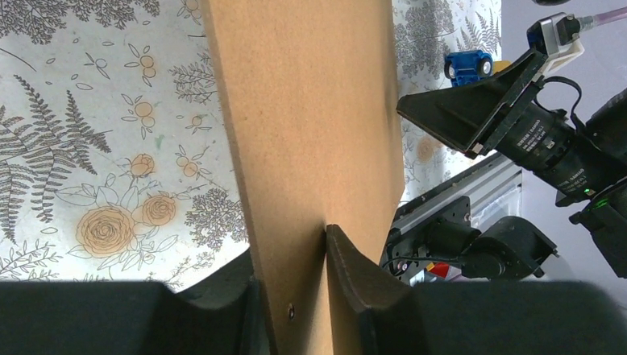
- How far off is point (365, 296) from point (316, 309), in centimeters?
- approx 6.0cm
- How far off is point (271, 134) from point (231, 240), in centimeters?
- approx 25.3cm
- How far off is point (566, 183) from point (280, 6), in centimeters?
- approx 34.8cm
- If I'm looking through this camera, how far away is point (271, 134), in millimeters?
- Somewhere near 99mm.
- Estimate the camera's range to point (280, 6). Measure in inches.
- About 4.4in from the camera.
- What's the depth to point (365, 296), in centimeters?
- Its depth is about 7.0cm.
